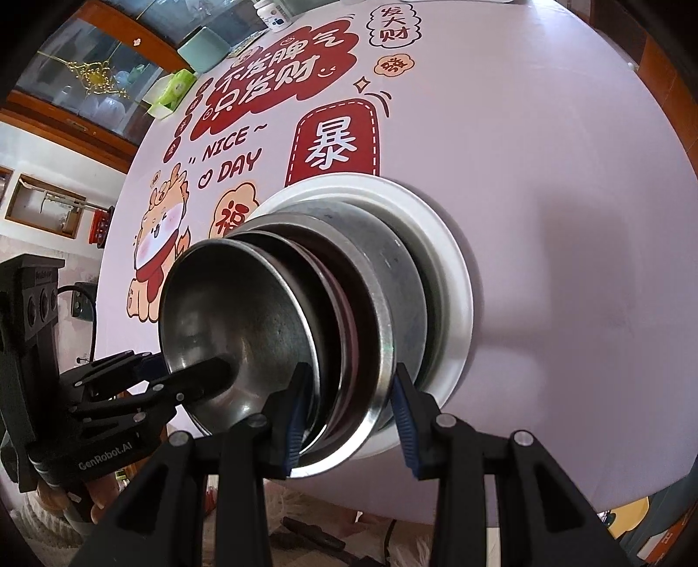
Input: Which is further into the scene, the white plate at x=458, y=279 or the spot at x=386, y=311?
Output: the white plate at x=458, y=279
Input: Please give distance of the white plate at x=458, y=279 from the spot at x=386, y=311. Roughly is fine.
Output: 70 mm
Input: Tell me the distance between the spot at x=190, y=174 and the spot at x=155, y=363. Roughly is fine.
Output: 316 mm
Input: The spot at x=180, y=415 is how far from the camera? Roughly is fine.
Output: 271 mm
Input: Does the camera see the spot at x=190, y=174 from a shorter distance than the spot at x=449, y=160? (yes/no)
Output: no
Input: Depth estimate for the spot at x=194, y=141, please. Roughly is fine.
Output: 347 mm
